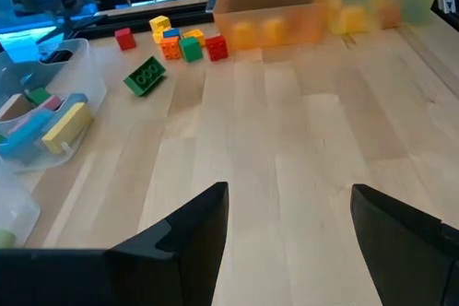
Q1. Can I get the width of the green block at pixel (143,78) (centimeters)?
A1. around 3.5 cm

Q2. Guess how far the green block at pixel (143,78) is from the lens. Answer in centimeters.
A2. around 45.8 cm

